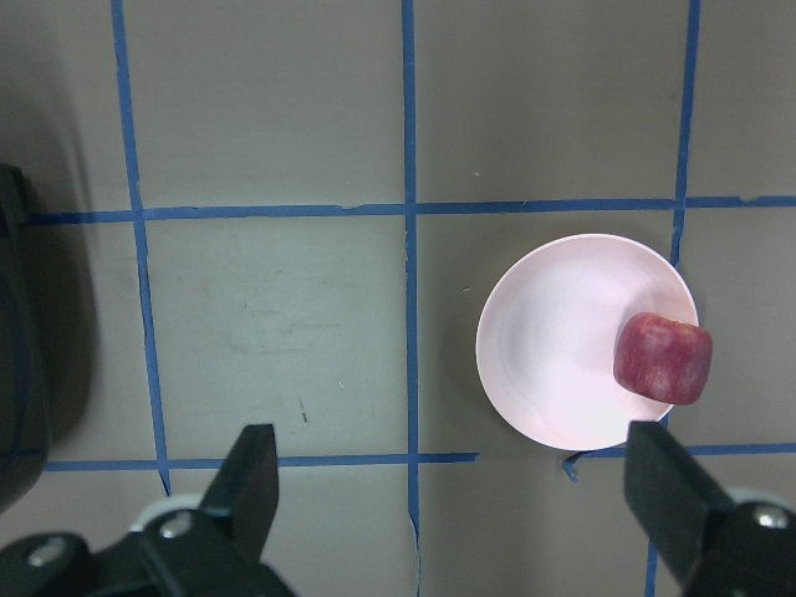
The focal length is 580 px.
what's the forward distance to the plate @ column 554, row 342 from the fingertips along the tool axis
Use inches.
14.6
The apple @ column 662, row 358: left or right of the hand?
right
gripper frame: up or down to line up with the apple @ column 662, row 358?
down
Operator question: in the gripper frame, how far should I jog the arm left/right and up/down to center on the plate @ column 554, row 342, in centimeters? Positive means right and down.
[+11.5, +8.1]
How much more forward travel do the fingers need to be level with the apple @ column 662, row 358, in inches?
12.0
